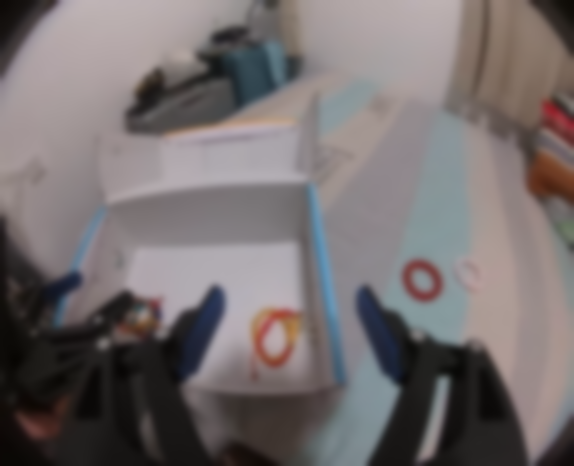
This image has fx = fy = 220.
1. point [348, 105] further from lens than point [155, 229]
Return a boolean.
true
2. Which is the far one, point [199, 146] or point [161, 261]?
point [199, 146]
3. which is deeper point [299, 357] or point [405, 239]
point [405, 239]
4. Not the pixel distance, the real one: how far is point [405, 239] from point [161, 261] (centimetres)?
43.2 cm
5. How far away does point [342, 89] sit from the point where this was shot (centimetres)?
86.0 cm
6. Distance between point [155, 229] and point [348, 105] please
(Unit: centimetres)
82.1 cm
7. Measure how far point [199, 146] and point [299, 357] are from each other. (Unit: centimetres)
47.4 cm
